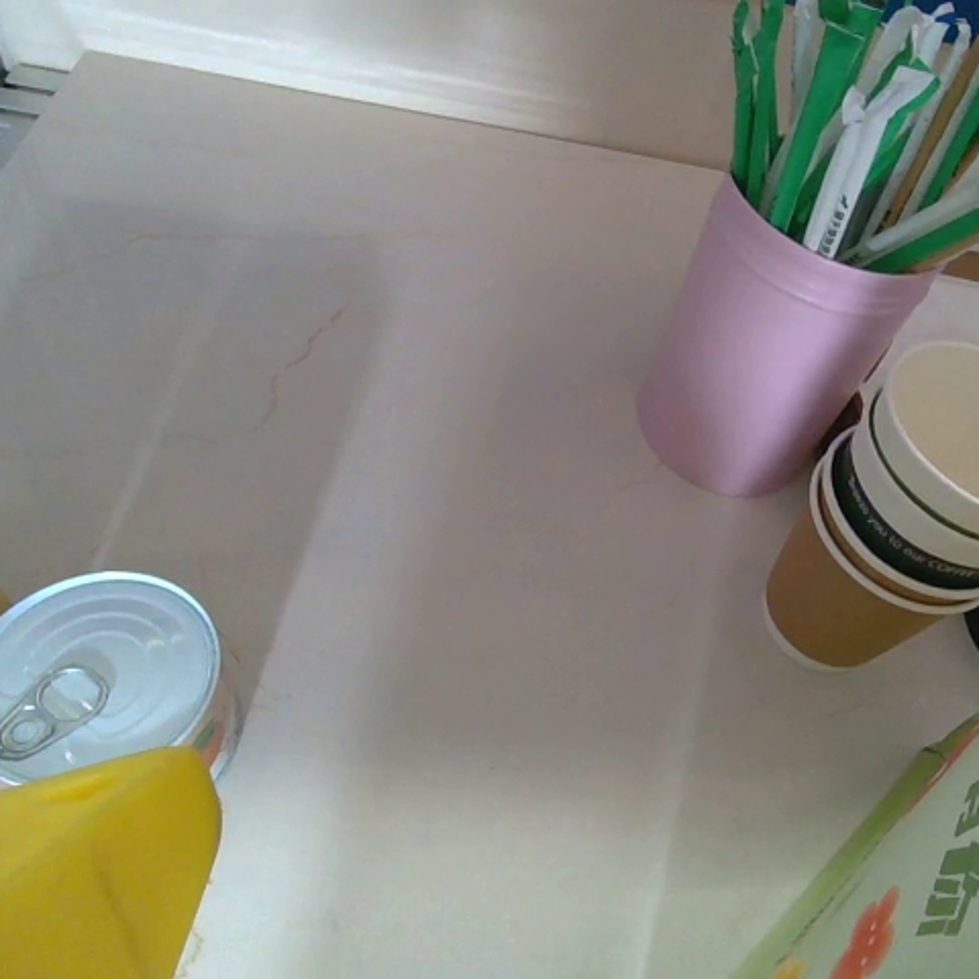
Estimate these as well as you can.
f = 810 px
**Question:** Must the jaws be moved left so they line up with the can at pixel <96, 672>?
**Answer:** Yes.

**Question:** Relative to where the hand is now, is the pink cup left or right?
**Answer:** right

**Question:** how far ahead of the gripper tips is the can at pixel <96, 672> along its axis
Give it in cm.
**Answer:** 13.9

**Question:** How much reach is still needed along the approach axis to get level with the pink cup, in cm?
**Answer:** 28.3

